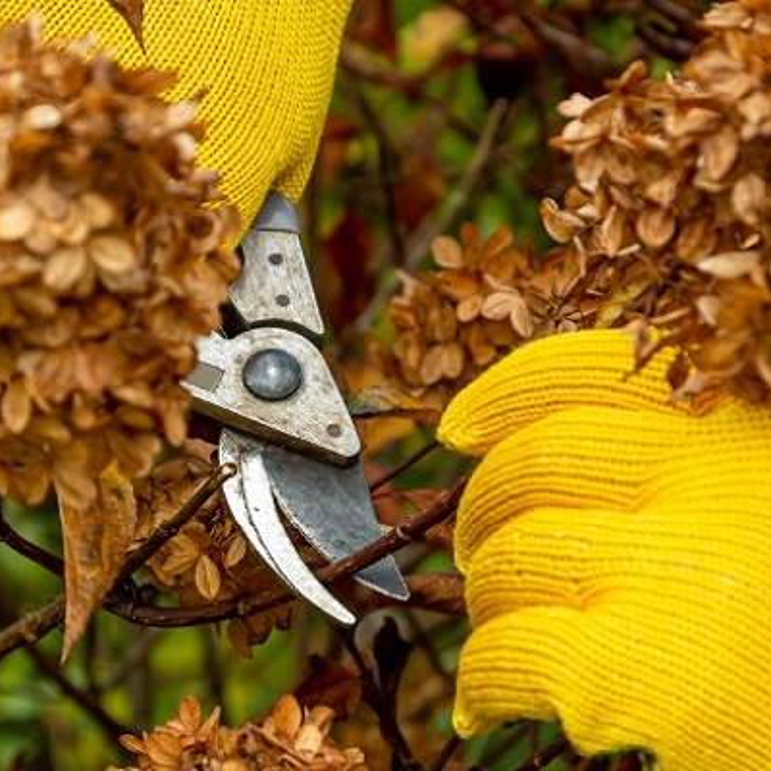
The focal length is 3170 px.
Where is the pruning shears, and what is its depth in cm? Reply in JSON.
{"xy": [265, 405], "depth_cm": 84.1}
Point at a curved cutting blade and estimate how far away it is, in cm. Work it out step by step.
Position in the image: (268, 525)
Edges: (220, 438), (347, 625)
Size in the image = √((347 - 220)² + (625 - 438)²) = 226 px
Actual size ≈ 5.9 cm
Distance from the camera = focal length × actual size / size in the image = 3170 × 5.9 / 226 = 82.8 cm
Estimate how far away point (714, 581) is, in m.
0.738
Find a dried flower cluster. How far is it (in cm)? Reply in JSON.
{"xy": [10, 263], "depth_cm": 70.1}
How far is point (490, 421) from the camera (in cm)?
79.7
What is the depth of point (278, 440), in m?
0.842
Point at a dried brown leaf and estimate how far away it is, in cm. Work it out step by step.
Position in the image: (95, 548)
Edges: (66, 656), (116, 469)
Size in the image = √((116 - 66)² + (656 - 469)²) = 194 px
Actual size ≈ 4.8 cm
Distance from the camera = focal length × actual size / size in the image = 3170 × 4.8 / 194 = 78.4 cm
